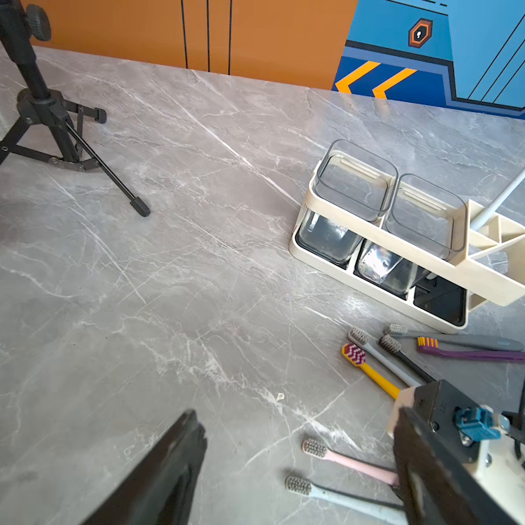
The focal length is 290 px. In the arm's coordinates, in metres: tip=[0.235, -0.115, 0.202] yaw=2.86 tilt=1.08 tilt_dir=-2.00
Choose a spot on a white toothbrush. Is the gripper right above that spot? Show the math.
White toothbrush: at (521, 176)
Going straight down, the gripper lands at: (243, 453)
Offset right in the picture: about 0.222 m
Offset up in the picture: about 0.198 m
Picture right, in the arm's axes = (cos(yaw), sin(yaw)) = (cos(2.86), sin(2.86)) = (-0.961, 0.278)
Picture up, in the arm's axes = (-sin(yaw), cos(yaw)) = (-0.278, -0.961)
Move = offset right * picture right + offset up * picture up = 0.222 * (-0.961, 0.278) + 0.198 * (-0.278, -0.961) = (-0.268, -0.129) m
Goal = tip + move = (0.235, -0.115) + (-0.268, -0.129) = (-0.033, -0.244) m
Length of the move = sqrt((-0.268)^2 + (-0.129)^2) = 0.297 m
Lined up (within 0.02 m)? 0.297 >= 0.02, so no
